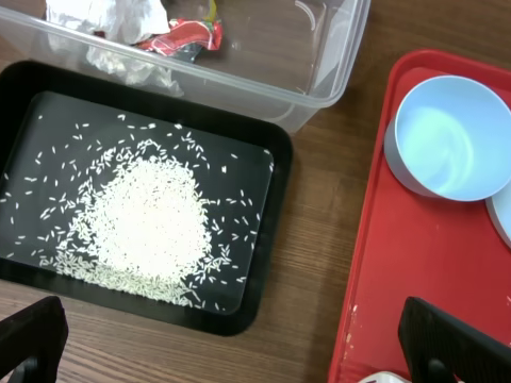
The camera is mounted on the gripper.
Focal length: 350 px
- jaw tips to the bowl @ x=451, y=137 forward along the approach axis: 27.9 centimeters.
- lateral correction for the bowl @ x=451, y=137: Right.
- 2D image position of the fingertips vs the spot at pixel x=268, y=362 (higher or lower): Higher.
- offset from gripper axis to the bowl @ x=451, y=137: 22.7 centimeters to the right / 3.5 centimeters down.
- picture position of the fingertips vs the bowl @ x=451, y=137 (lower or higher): Lower.
